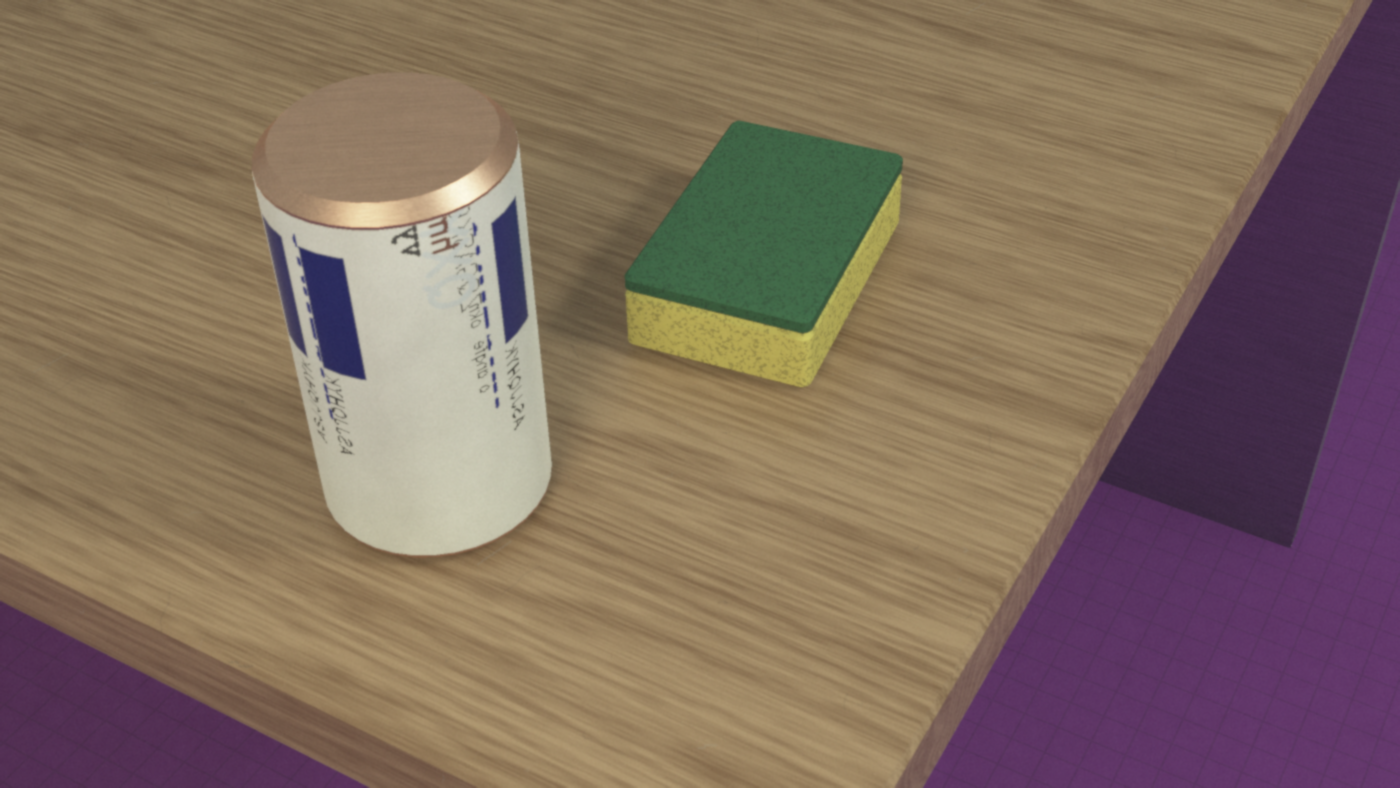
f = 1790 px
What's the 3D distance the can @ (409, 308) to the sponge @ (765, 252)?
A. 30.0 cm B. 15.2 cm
B. 15.2 cm
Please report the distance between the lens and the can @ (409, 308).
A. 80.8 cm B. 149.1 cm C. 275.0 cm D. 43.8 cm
D. 43.8 cm
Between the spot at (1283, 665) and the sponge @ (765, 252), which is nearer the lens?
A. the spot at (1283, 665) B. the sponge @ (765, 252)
B. the sponge @ (765, 252)
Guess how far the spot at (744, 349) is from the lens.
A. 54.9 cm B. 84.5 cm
A. 54.9 cm
